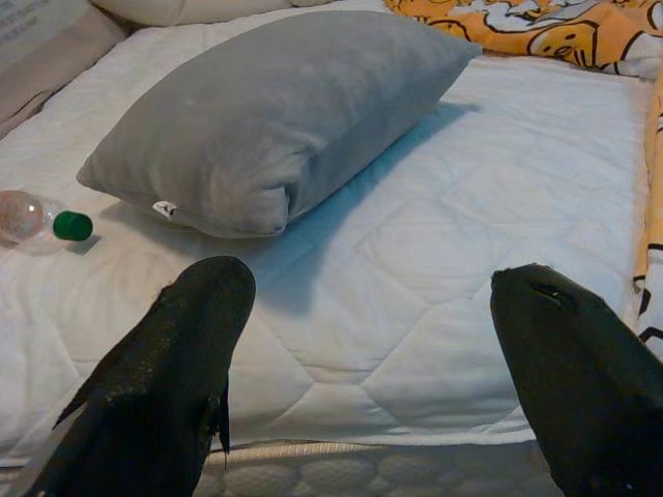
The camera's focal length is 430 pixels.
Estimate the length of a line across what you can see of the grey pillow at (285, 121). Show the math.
Physical size ~ 18.1 cm
Edges: (225, 42), (336, 189)
Size in the image = sqrt((336 - 225)**2 + (189 - 42)**2) = 184 px
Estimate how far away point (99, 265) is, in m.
0.41
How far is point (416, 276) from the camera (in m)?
0.37
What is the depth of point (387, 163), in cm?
48.6
